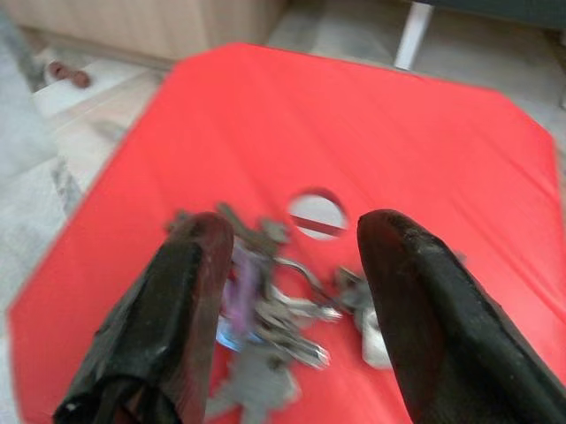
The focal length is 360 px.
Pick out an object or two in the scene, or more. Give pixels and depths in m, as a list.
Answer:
- keys [270,312]: 0.162 m

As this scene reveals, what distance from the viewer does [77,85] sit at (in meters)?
0.871

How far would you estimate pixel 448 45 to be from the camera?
0.921 m

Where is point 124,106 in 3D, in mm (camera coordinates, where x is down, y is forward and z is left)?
(-241, 842, 375)

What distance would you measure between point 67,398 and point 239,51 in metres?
0.251

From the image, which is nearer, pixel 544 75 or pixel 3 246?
pixel 3 246

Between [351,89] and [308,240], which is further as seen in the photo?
[351,89]

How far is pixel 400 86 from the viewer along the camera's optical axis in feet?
0.790

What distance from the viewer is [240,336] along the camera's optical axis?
0.503ft

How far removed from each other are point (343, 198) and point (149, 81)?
834 millimetres

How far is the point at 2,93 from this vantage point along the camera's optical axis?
0.872 meters

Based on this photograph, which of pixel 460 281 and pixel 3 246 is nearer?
pixel 460 281

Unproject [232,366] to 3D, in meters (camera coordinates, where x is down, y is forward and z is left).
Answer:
(0.067, 0.150, 0.021)

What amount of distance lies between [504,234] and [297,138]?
4.87 inches

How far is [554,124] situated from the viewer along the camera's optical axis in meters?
0.795

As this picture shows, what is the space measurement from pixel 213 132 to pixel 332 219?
3.56 inches

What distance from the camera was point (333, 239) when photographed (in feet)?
0.606

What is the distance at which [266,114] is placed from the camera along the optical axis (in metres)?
0.227
